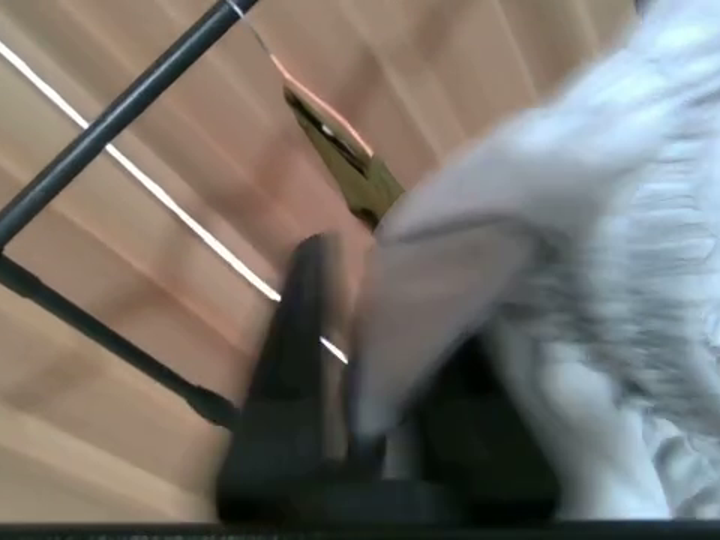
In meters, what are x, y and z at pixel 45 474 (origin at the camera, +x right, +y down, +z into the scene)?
(-0.467, 0.305, 0.682)

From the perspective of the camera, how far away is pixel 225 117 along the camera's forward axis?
0.622 m

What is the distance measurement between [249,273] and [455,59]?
451 millimetres

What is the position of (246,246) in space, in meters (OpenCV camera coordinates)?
(-0.167, -0.035, 0.707)

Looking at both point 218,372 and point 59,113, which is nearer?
point 59,113

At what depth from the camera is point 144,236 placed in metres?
0.625

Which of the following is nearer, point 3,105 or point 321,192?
point 3,105

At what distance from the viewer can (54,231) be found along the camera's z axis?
0.572 meters

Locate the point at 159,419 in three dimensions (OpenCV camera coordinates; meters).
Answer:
(-0.313, 0.233, 0.737)

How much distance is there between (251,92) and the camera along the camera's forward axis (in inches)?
24.78

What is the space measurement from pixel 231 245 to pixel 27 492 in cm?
48.1

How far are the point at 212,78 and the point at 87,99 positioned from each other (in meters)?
0.149

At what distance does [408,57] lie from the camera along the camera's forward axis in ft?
2.344

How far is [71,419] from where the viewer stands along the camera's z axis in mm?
671

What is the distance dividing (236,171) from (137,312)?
9.58 inches

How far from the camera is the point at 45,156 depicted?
0.537m

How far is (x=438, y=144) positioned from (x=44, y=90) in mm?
562

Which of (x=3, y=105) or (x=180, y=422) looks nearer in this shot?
(x=3, y=105)

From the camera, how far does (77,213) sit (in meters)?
0.576

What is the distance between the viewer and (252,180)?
67.7 cm

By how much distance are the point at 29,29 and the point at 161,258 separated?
0.301 m
